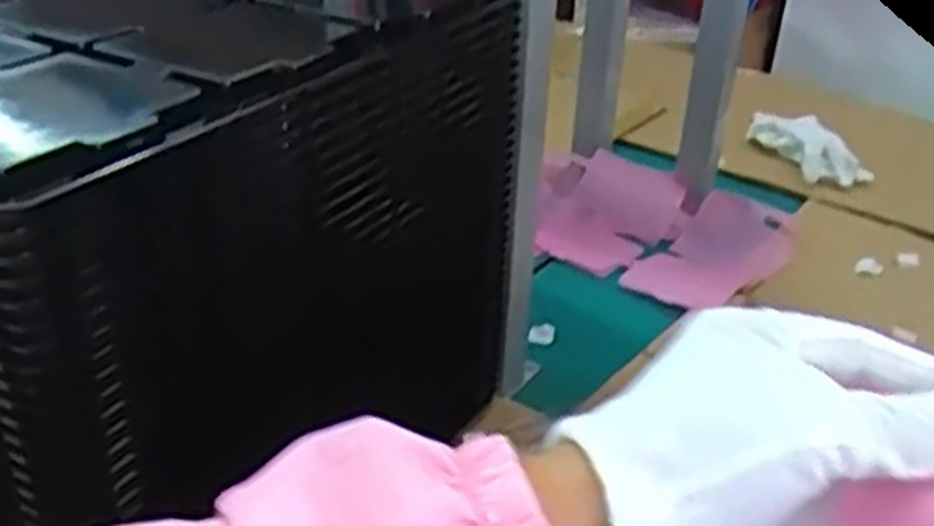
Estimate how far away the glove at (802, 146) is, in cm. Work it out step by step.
Edges: (758, 112), (859, 183)
True size: about 13.0 cm
Apparent size = sqrt((859 - 758)^2 + (183 - 112)^2) = 123 px
Focal length: about 1000 px
Distance = focal length * true size / apparent size = 1000 * 13.0 / 123 = 105.7 cm
